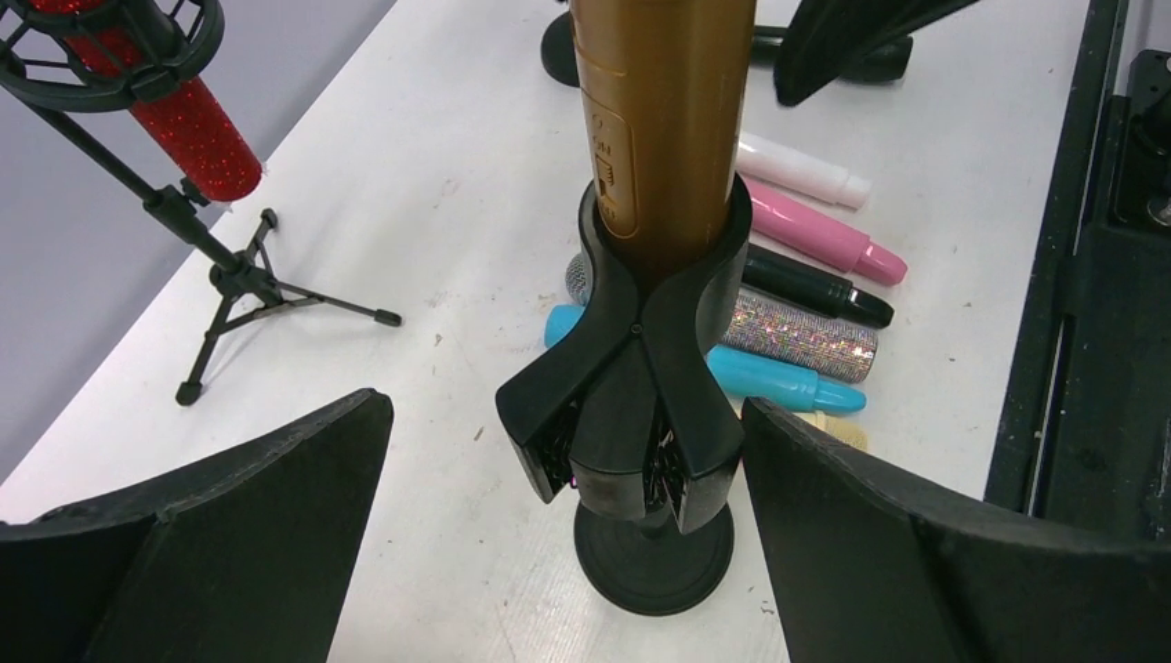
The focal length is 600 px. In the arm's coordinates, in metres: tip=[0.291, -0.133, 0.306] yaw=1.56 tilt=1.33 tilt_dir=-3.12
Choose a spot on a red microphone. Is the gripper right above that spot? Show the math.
Red microphone: pixel (184, 120)
Spot straight below the gripper: (561, 406)
Error right in the picture ≈ -0.216 m
Error up in the picture ≈ 0.187 m
Picture right, in the arm's axes = (cos(yaw), sin(yaw)) = (cos(1.56), sin(1.56)) = (0.011, 1.000)
Picture up, in the arm's axes = (-sin(yaw), cos(yaw)) = (-1.000, 0.011)
Move = error right · picture right + error up · picture up = -0.216 · (0.011, 1.000) + 0.187 · (-1.000, 0.011) = (-0.189, -0.214) m
New position = tip + move = (0.291, -0.133) + (-0.189, -0.214) = (0.102, -0.347) m
Distance to move = √((-0.189)² + (-0.214)²) = 0.286 m
Lined up (within 0.02 m)? 0.286 ≥ 0.02, so no
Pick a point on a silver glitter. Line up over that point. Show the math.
Silver glitter: pixel (778, 332)
Spot straight below the gripper: (561, 406)
Error right in the picture ≈ 0.115 m
Error up in the picture ≈ 0.144 m
Picture right, in the arm's axes = (cos(yaw), sin(yaw)) = (cos(1.56), sin(1.56)) = (0.011, 1.000)
Picture up, in the arm's axes = (-sin(yaw), cos(yaw)) = (-1.000, 0.011)
Move = error right · picture right + error up · picture up = 0.115 · (0.011, 1.000) + 0.144 · (-1.000, 0.011) = (-0.143, 0.117) m
New position = tip + move = (0.291, -0.133) + (-0.143, 0.117) = (0.148, -0.016) m
Distance to move = √((-0.143)² + 0.117²) = 0.185 m
Lined up already (within 0.02 m)? 0.185 ≥ 0.02, so no
